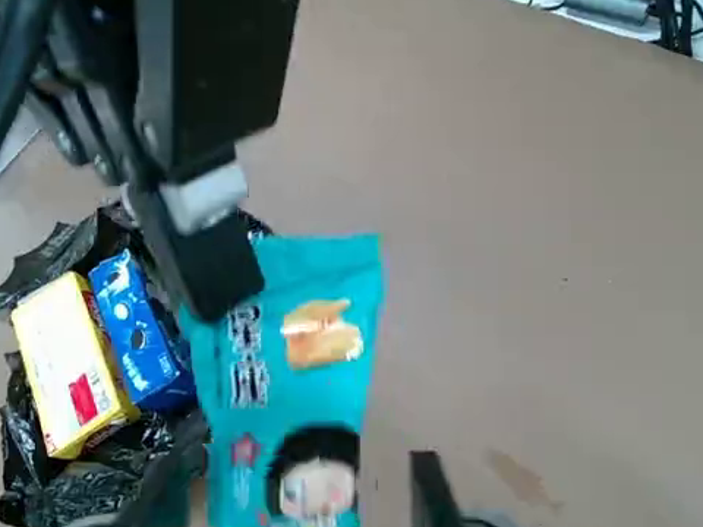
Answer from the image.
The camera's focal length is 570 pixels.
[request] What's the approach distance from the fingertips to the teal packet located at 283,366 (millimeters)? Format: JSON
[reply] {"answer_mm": 36}
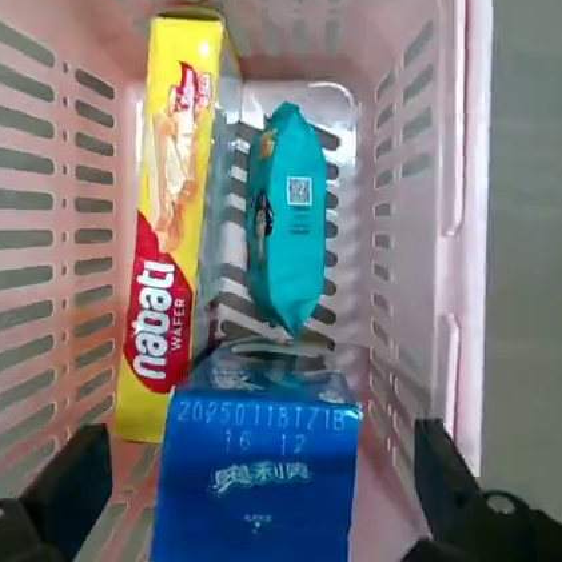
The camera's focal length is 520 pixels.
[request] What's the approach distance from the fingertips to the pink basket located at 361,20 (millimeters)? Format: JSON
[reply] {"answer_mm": 112}
